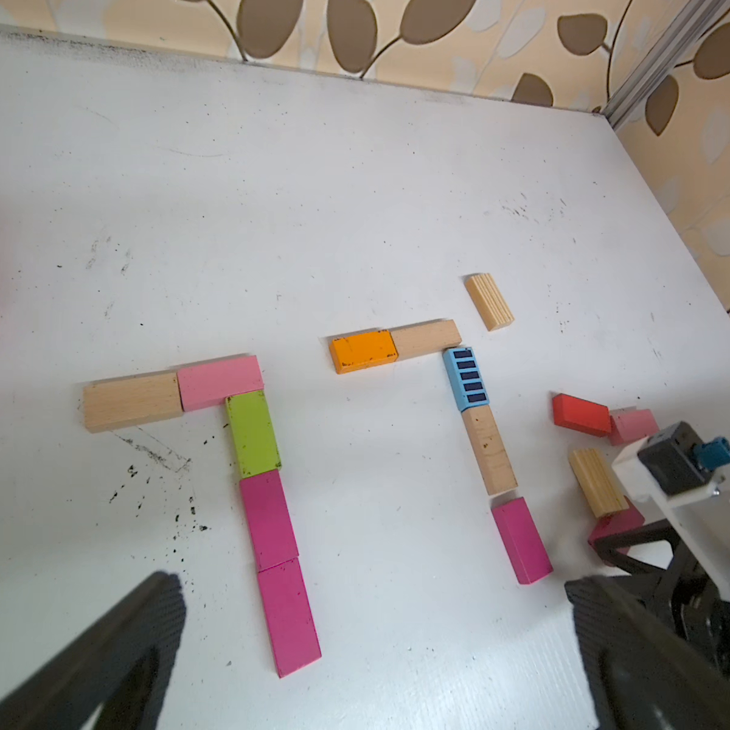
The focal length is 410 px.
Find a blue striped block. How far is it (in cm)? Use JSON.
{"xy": [470, 393], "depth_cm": 38.9}
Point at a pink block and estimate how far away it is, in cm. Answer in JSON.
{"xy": [280, 581], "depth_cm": 27.6}
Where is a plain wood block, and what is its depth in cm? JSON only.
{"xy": [129, 401], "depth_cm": 29.0}
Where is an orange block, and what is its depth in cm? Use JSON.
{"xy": [361, 351], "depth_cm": 36.6}
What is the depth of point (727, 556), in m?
0.247
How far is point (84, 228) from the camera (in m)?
0.346
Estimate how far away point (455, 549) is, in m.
0.335
